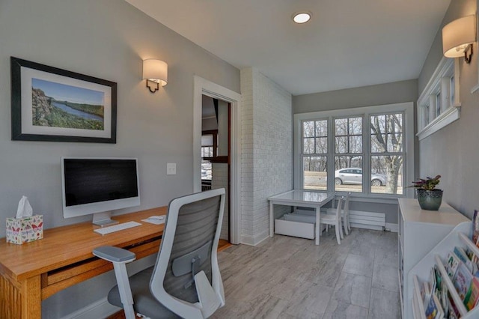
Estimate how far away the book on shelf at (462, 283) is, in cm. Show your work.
Edges: (461, 261), (463, 300)
Physical size ~ 17.1 cm
Size in pixels = sqrt((463 - 461)**2 + (300 - 261)**2) = 39 px
Focal length ~ 250 px
Distance from the camera = focal length * physical size / size in pixels = 250 * 17.1 / 39 = 109.6 cm
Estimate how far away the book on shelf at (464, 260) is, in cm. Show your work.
Edges: (454, 247), (474, 270)
Physical size ~ 15.3 cm
Size in pixels = sqrt((474 - 454)**2 + (270 - 247)**2) = 30 px
Distance from the camera = focal length * physical size / size in pixels = 250 * 15.3 / 30 = 127.5 cm
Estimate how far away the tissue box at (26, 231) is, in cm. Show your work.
Edges: (5, 229), (43, 229)
Physical size ~ 21.6 cm
Size in pixels = 43 - 5 = 38 px
Distance from the camera = focal length * physical size / size in pixels = 250 * 21.6 / 38 = 142.1 cm
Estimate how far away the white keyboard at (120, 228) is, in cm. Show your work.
Edges: (96, 232), (139, 222)
Physical size ~ 30.5 cm
Size in pixels = sqrt((139 - 96)**2 + (232 - 222)**2) = 44 px
Distance from the camera = focal length * physical size / size in pixels = 250 * 30.5 / 44 = 173.3 cm
